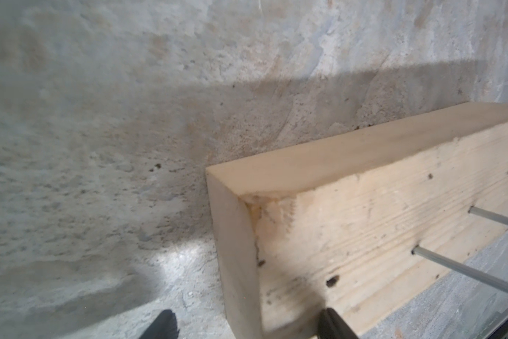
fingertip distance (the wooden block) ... 0.05 m
